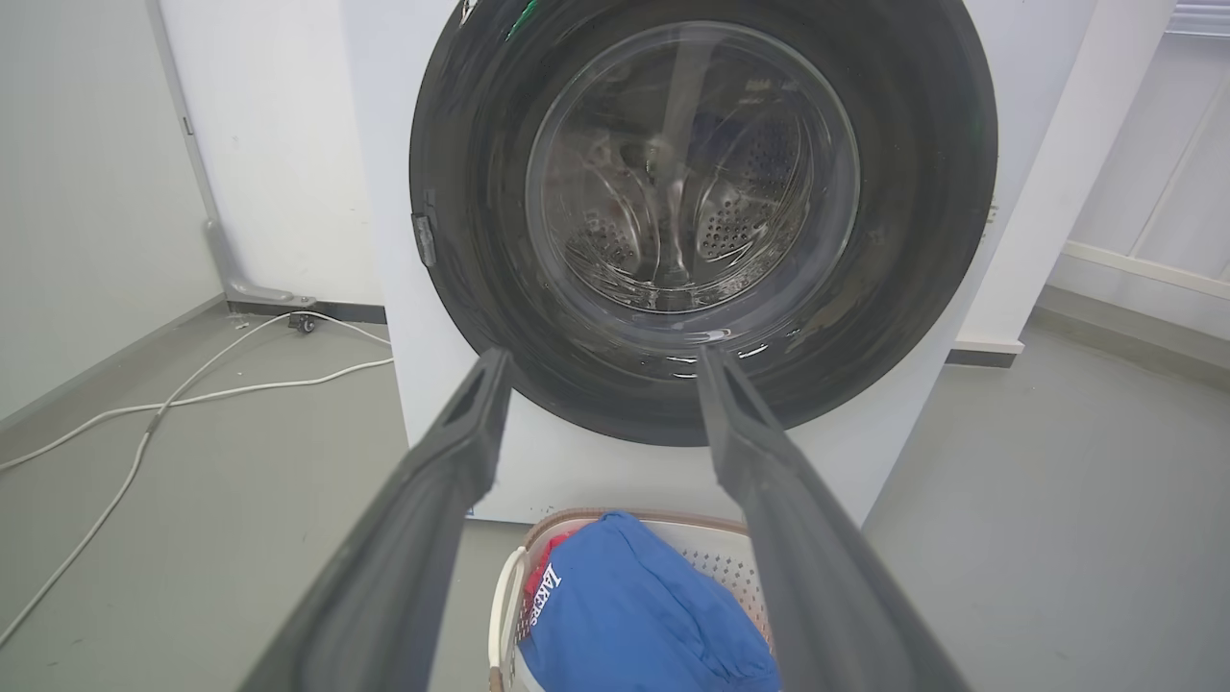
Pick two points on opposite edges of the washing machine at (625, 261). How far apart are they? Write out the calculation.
Physical size: about 59.5 cm
Edges: (379, 261), (987, 261)
Size in the image = 987 - 379 = 608 px
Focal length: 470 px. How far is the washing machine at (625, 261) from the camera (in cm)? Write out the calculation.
Depth = focal length * physical size / size in the image = 470 * 59.5 / 608 = 46.0 cm
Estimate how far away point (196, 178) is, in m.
1.01
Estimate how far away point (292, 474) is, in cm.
75.6
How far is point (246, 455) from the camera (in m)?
0.79
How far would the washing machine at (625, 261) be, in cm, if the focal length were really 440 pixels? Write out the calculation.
Depth = focal length * physical size / size in the image = 440 * 59.5 / 608 = 43.1 cm
